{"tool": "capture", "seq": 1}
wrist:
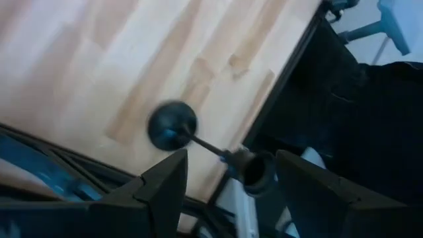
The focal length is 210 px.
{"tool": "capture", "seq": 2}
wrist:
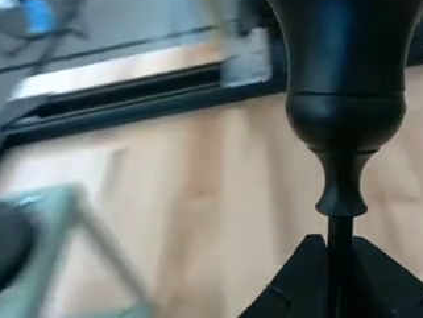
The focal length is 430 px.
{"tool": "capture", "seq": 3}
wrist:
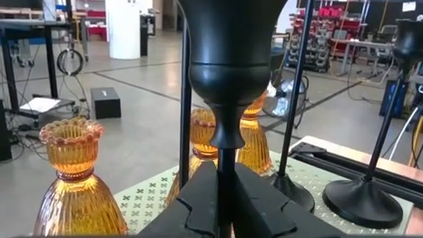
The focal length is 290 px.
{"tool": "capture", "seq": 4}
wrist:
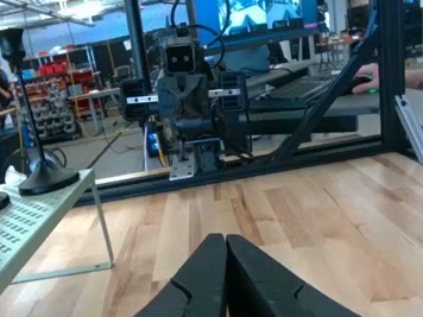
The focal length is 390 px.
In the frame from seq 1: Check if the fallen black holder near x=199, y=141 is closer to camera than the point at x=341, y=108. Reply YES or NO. YES
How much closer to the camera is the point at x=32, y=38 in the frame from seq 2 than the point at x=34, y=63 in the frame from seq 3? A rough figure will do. 114 cm
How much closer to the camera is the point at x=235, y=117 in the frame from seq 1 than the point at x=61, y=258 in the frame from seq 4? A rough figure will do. 22 cm
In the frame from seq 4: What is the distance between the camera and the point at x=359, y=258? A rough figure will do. 46 cm
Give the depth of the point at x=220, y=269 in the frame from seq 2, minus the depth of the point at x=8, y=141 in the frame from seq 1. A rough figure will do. 17 cm
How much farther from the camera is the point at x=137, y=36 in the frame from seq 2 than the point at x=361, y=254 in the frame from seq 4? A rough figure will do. 248 cm
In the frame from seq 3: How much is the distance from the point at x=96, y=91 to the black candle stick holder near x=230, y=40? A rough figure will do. 357 cm
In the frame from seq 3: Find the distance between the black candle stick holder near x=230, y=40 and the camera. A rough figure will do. 8 cm
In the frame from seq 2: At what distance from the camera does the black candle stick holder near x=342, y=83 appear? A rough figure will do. 8 cm
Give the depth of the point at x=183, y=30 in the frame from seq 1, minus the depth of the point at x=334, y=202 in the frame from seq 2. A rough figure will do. 19 cm
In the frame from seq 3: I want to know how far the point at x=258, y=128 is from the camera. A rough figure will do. 34 cm
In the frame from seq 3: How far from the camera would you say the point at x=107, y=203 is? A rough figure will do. 20 cm
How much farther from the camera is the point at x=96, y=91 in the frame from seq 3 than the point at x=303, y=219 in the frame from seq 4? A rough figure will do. 281 cm
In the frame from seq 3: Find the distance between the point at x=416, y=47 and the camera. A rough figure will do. 24 cm
